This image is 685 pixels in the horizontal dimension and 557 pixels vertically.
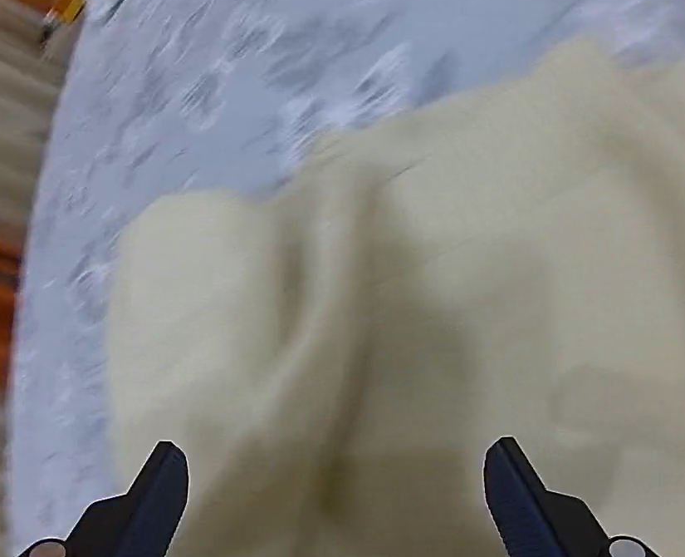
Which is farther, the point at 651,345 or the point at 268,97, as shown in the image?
the point at 268,97

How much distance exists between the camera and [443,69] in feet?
0.972

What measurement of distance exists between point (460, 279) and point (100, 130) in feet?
2.181

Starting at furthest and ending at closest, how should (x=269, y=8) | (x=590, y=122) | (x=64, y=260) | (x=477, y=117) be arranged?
(x=64, y=260) > (x=269, y=8) > (x=477, y=117) > (x=590, y=122)

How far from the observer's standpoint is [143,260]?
259 mm

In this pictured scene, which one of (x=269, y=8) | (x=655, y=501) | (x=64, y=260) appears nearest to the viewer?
(x=655, y=501)

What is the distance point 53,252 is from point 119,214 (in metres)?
0.219

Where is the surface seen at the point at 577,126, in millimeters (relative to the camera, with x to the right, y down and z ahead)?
(102, -68, 202)

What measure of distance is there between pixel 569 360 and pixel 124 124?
63.1 centimetres

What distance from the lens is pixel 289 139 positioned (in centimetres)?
37.2

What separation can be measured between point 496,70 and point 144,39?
0.657 meters

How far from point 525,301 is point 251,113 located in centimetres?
30.6

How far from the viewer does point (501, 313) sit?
8.12 inches

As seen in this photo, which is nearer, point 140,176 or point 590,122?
point 590,122

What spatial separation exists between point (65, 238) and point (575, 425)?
0.682m

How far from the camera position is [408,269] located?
0.238 m

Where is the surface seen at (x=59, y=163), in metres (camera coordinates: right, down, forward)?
(-0.502, -0.215, 0.807)

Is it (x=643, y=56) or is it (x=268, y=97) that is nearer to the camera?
(x=643, y=56)

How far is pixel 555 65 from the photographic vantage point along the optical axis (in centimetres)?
21.4

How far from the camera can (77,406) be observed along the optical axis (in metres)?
0.480

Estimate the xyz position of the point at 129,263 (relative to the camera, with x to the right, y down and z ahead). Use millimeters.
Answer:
(-116, -10, 265)

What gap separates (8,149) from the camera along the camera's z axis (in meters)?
1.483

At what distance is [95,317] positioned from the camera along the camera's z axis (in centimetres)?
50.2
